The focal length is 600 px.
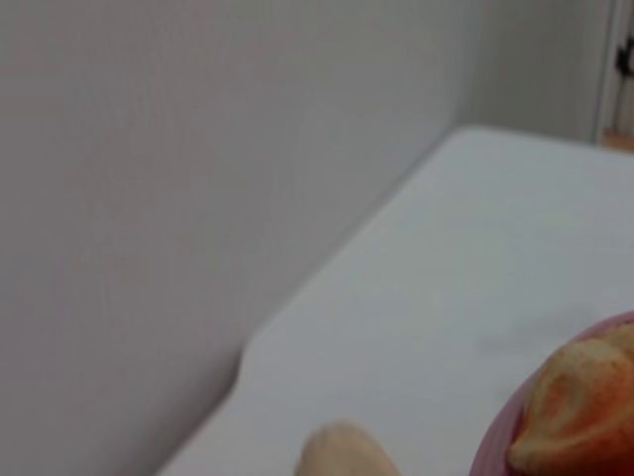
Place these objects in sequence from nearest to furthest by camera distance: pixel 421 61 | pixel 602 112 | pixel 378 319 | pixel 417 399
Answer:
pixel 417 399 < pixel 378 319 < pixel 421 61 < pixel 602 112

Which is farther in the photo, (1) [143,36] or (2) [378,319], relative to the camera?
(2) [378,319]

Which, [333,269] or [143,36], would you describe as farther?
[333,269]

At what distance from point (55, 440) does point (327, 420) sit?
0.543ft

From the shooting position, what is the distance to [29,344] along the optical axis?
0.322 metres

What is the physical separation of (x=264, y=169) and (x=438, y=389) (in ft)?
0.643

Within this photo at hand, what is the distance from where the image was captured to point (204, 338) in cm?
43.0

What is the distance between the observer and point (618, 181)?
1.856ft

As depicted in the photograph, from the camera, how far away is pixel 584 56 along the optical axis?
40.22 inches

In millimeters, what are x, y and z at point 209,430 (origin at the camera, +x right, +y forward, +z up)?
(-68, 411, -129)

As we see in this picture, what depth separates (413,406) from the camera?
400 millimetres

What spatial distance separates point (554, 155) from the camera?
0.622 m

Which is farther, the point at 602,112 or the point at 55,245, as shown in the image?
the point at 602,112

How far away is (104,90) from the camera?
1.051ft

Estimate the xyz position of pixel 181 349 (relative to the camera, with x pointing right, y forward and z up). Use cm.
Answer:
(-8.8, 41.4, -7.5)

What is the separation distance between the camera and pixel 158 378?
0.404 meters

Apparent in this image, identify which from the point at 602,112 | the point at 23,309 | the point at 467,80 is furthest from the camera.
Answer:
the point at 602,112

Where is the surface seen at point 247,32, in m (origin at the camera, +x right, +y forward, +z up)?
(-0.041, 0.390, 0.134)

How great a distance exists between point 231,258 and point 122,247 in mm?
95

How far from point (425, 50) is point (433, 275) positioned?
229 millimetres

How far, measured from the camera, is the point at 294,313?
49.0 cm

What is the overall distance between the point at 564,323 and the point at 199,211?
0.884 ft

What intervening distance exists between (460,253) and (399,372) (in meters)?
0.141
